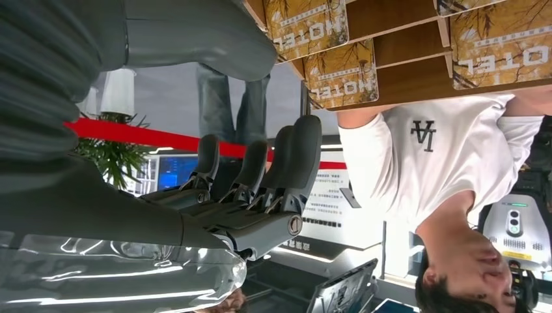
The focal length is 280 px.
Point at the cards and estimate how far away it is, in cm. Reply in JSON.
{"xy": [342, 73], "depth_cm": 19.5}
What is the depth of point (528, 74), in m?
0.141
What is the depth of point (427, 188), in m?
0.703
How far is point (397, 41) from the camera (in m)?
0.174
